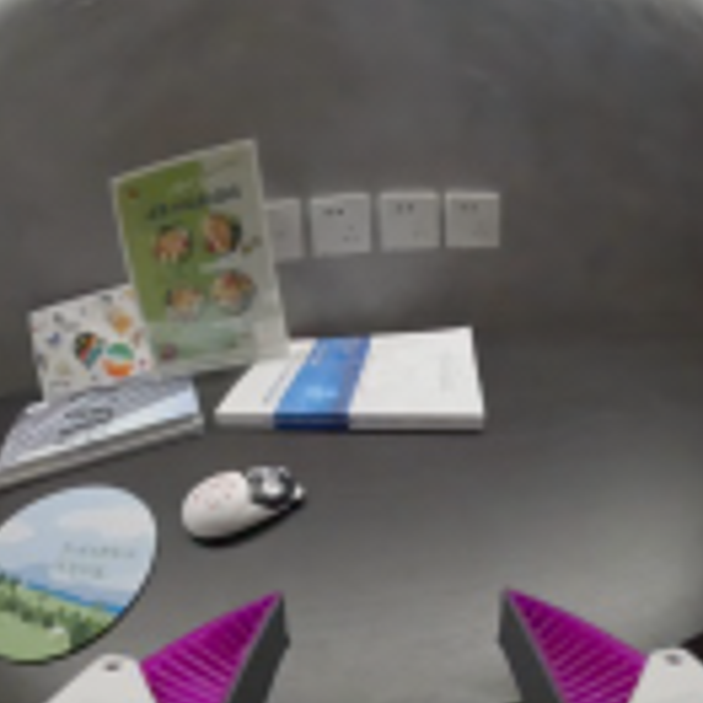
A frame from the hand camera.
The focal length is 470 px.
Which is farther away in this picture, the point at 383,587 or the point at 566,694? Answer in a sentence.
=> Out of the point at 383,587 and the point at 566,694, the one further from the camera is the point at 383,587.
Give the pixel coordinates of the dark tabletop.
=> 587,491
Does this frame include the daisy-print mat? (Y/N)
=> N.
Depth estimate for the round mouse mat, please. In meters, please. Answer in a sentence.
=> From where the picture was taken, the round mouse mat is about 0.309 m away.
